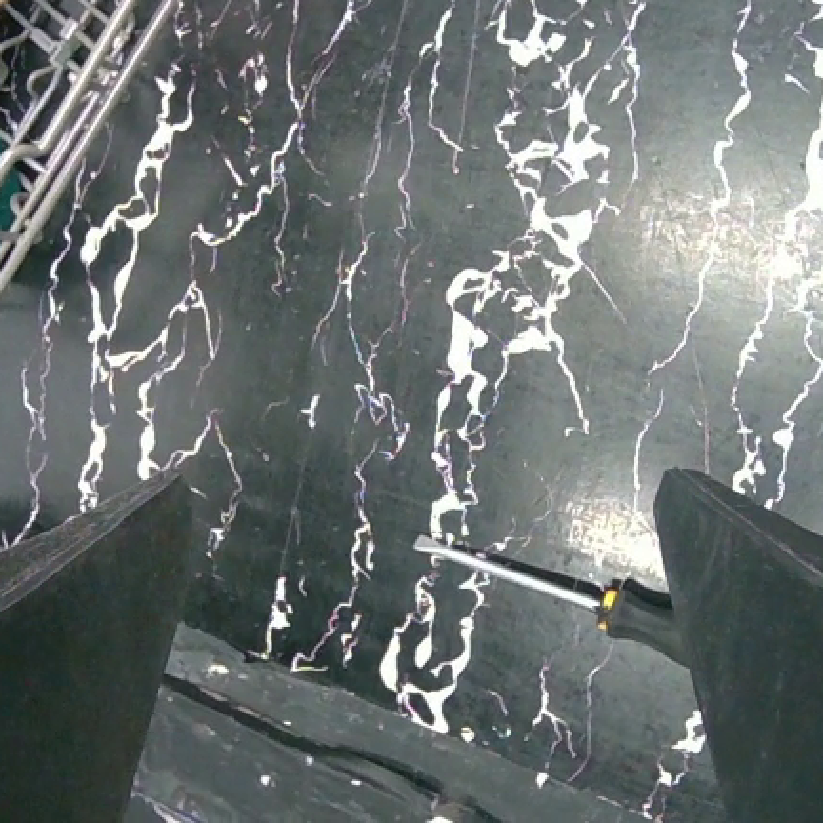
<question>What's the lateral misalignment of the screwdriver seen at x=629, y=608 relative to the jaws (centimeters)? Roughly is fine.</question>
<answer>9 cm to the right.</answer>
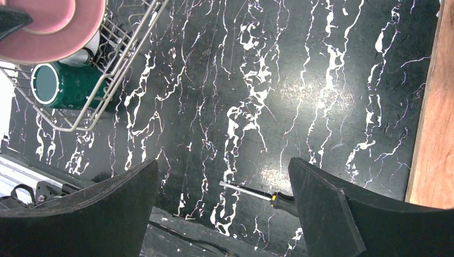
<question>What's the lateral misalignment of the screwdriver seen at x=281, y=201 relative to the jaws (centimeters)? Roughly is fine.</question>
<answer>9 cm to the right.</answer>
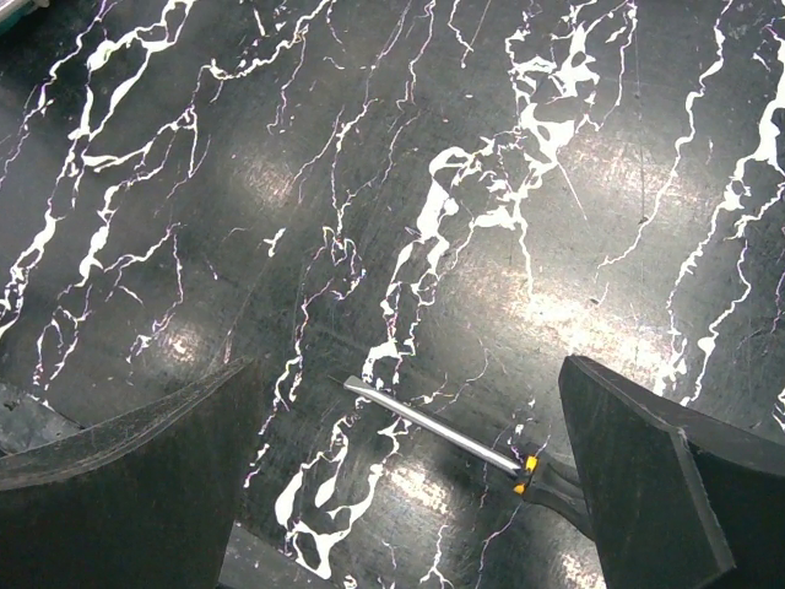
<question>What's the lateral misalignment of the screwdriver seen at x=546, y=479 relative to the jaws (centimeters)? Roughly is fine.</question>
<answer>6 cm to the right.</answer>
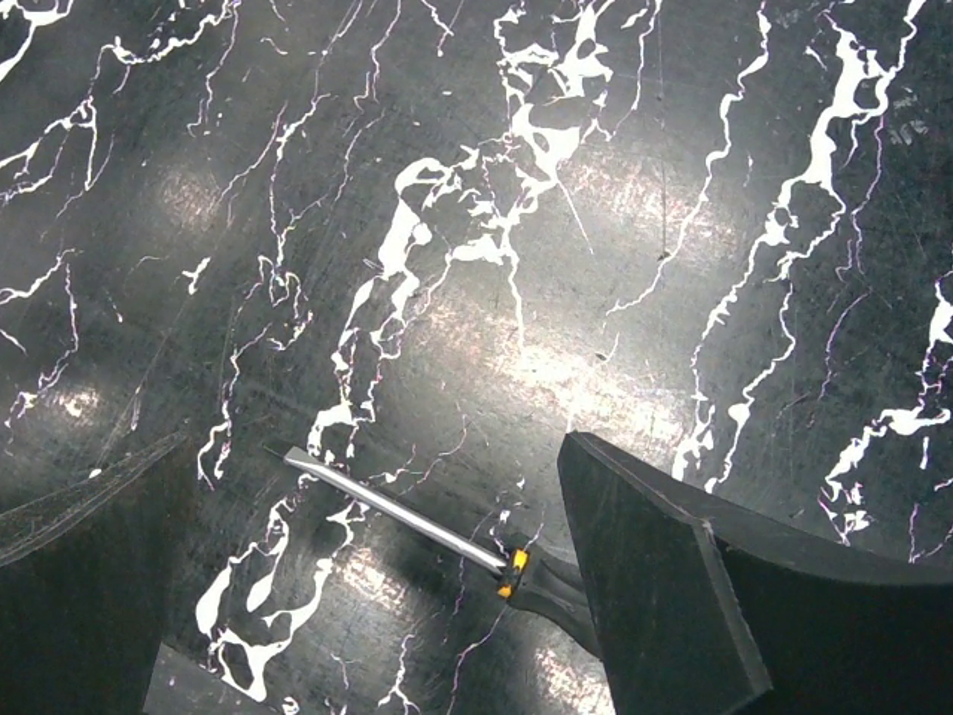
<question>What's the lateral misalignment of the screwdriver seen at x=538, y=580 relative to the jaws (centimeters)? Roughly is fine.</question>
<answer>6 cm to the right.</answer>
